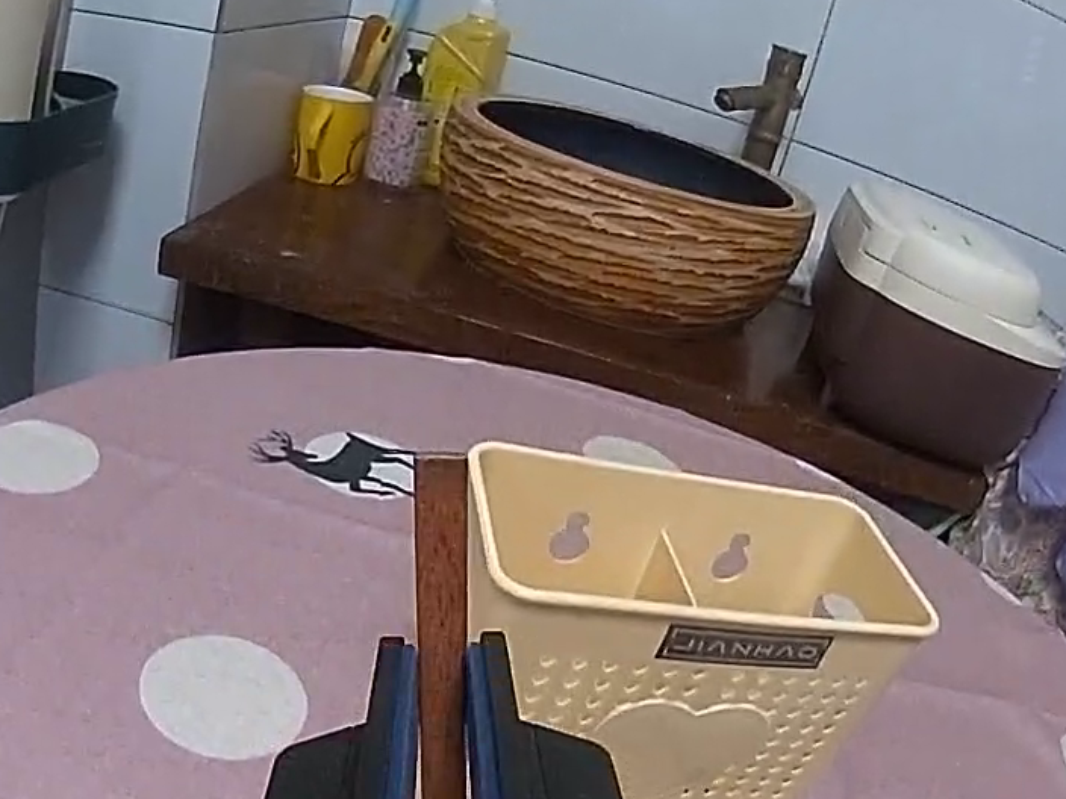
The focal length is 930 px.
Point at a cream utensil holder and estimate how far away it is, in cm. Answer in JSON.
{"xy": [723, 669], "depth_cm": 24.3}
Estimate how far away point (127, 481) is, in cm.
47.3
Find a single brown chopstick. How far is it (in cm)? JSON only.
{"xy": [438, 624], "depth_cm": 12.2}
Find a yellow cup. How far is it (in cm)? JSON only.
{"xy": [332, 135], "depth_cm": 101.5}
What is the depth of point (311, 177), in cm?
104.0
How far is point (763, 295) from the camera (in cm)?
83.3
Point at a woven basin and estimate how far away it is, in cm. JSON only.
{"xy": [624, 230], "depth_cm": 75.4}
